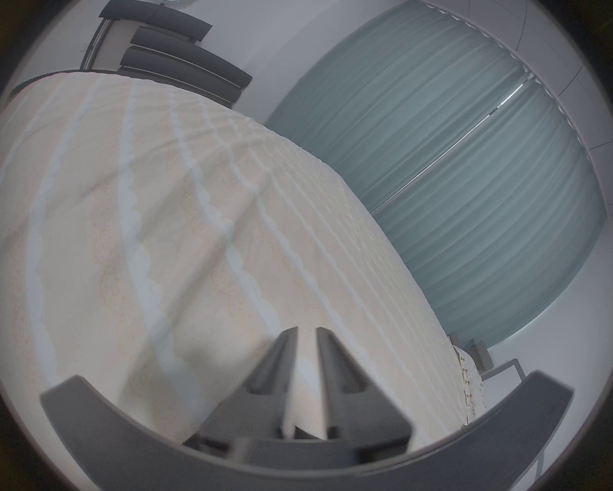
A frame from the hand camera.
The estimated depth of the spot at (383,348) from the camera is 213 millimeters.
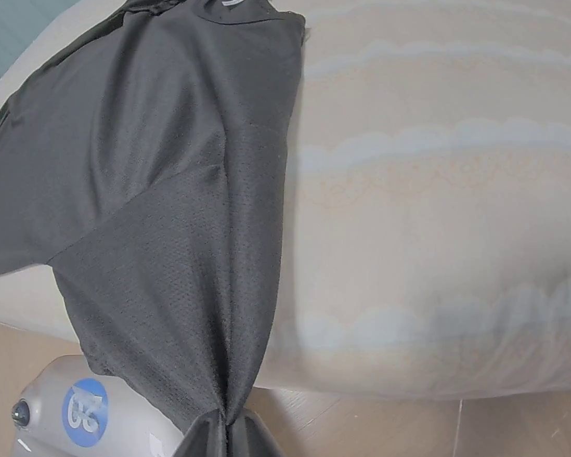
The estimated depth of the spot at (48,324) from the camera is 141 millimeters.
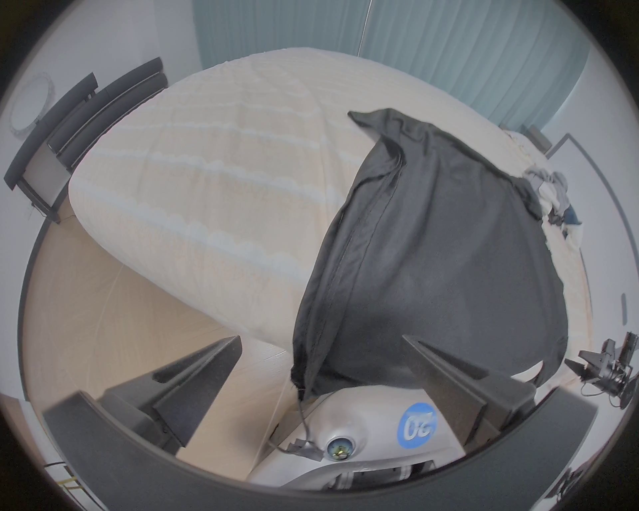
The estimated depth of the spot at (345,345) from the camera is 116 millimeters.
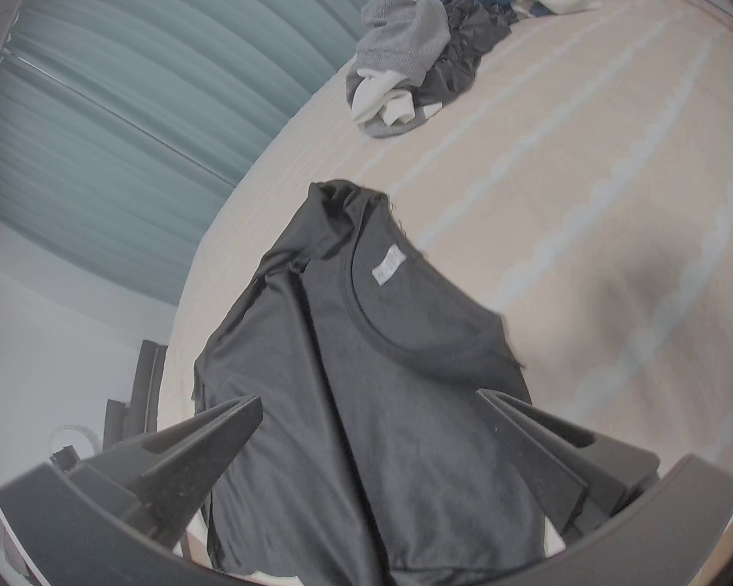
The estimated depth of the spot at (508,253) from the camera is 135 millimeters.
